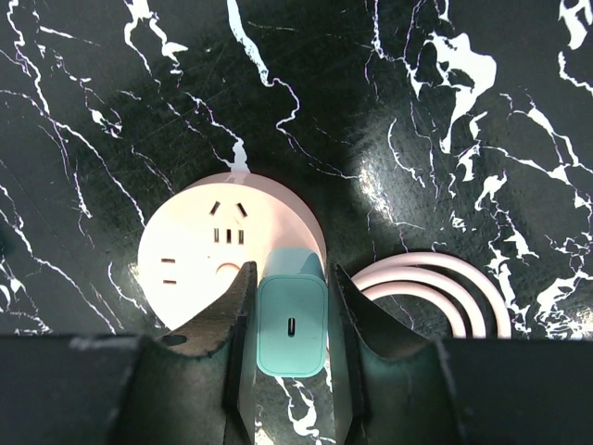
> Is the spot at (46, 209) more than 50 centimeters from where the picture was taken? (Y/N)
N
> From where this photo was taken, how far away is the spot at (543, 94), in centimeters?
about 17.9 centimeters
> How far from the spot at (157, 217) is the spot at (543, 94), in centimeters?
about 20.3 centimeters
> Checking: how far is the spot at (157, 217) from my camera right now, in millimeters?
about 183 millimeters
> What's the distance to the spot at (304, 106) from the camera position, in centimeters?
about 19.0 centimeters
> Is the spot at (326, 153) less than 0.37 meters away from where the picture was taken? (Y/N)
Y
